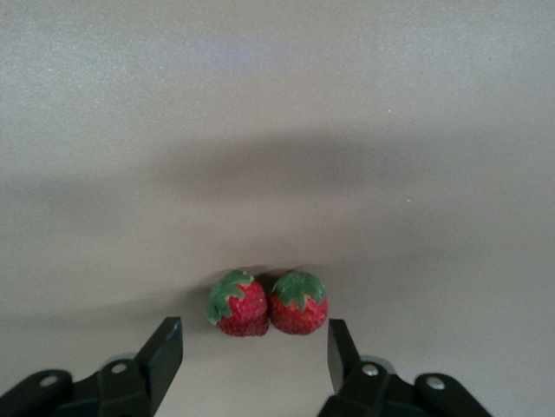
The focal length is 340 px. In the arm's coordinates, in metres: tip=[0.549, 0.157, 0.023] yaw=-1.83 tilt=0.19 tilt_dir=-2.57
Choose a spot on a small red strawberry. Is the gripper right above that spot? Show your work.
Small red strawberry: at (297, 301)
Spot straight below the gripper: (257, 329)
Error right in the picture: about 0.020 m
Error up in the picture: about 0.014 m
Picture right, in the arm's axes = (cos(yaw), sin(yaw)) = (cos(-1.83), sin(-1.83)) = (-0.256, -0.967)
Picture up, in the arm's axes = (-sin(yaw), cos(yaw)) = (0.967, -0.256)
Move = error right * picture right + error up * picture up = 0.020 * (-0.256, -0.967) + 0.014 * (0.967, -0.256) = (0.008, -0.023) m
Goal = tip + move = (0.549, 0.157) + (0.008, -0.023) = (0.557, 0.134) m
Distance to move = sqrt(0.008^2 + (-0.023)^2) = 0.024 m
Lined up (within 0.02 m)? 0.024 >= 0.02, so no
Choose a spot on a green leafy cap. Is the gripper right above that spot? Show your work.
Green leafy cap: at (297, 284)
Spot straight below the gripper: (257, 329)
Error right in the picture: about 0.022 m
Error up in the picture: about 0.020 m
Picture right, in the arm's axes = (cos(yaw), sin(yaw)) = (cos(-1.83), sin(-1.83)) = (-0.256, -0.967)
Picture up, in the arm's axes = (-sin(yaw), cos(yaw)) = (0.967, -0.256)
Move = error right * picture right + error up * picture up = 0.022 * (-0.256, -0.967) + 0.020 * (0.967, -0.256) = (0.014, -0.026) m
Goal = tip + move = (0.549, 0.157) + (0.014, -0.026) = (0.563, 0.131) m
Distance to move = sqrt(0.014^2 + (-0.026)^2) = 0.030 m
Lined up (within 0.02 m)? 0.030 >= 0.02, so no
